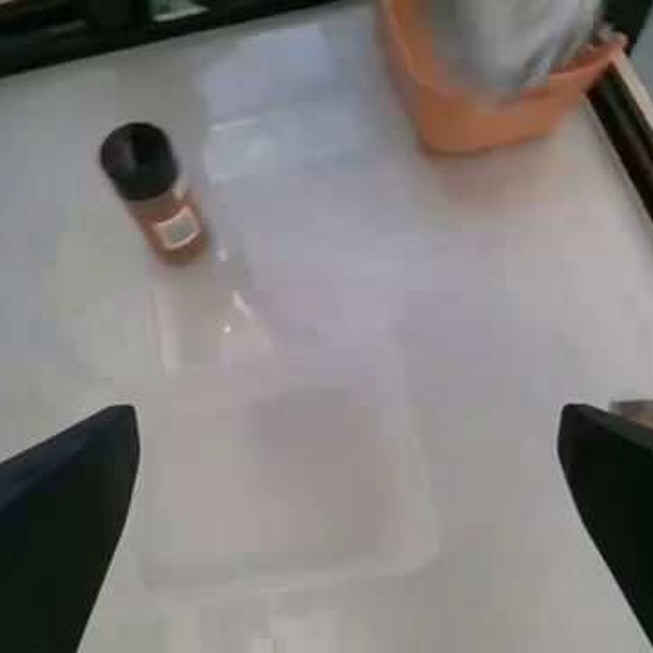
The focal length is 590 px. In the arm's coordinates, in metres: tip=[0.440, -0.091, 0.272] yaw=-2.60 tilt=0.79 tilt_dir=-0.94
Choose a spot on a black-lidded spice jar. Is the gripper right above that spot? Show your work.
Black-lidded spice jar: pixel (136, 156)
Spot straight below the gripper: (358, 541)
Gap right in the image ≈ -0.124 m
Gap up in the image ≈ 0.210 m
Image right, in the arm's axes = (cos(yaw), sin(yaw)) = (cos(-2.60), sin(-2.60)) = (-0.857, -0.516)
Image up, in the arm's axes = (-sin(yaw), cos(yaw)) = (0.516, -0.857)
Move = gap right × image right + gap up × image up = -0.124 × (-0.857, -0.516) + 0.210 × (0.516, -0.857) = (0.215, -0.116) m
Target = tip + move = (0.440, -0.091) + (0.215, -0.116) = (0.655, -0.207) m
Distance to move = √(0.215² + (-0.116)²) = 0.244 m
Lined up (within 0.02 m)? 0.244 ≥ 0.02, so no
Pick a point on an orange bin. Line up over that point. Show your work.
Orange bin: pixel (467, 120)
Spot straight below the gripper: (358, 541)
Gap right in the image ≈ 0.087 m
Gap up in the image ≈ 0.271 m
Image right, in the arm's axes = (cos(yaw), sin(yaw)) = (cos(-2.60), sin(-2.60)) = (-0.857, -0.516)
Image up, in the arm's axes = (-sin(yaw), cos(yaw)) = (0.516, -0.857)
Move = gap right × image right + gap up × image up = 0.087 × (-0.857, -0.516) + 0.271 × (0.516, -0.857) = (0.065, -0.277) m
Target = tip + move = (0.440, -0.091) + (0.065, -0.277) = (0.505, -0.368) m
Distance to move = √(0.065² + (-0.277)²) = 0.285 m
Lined up already (within 0.02 m)? 0.285 ≥ 0.02, so no
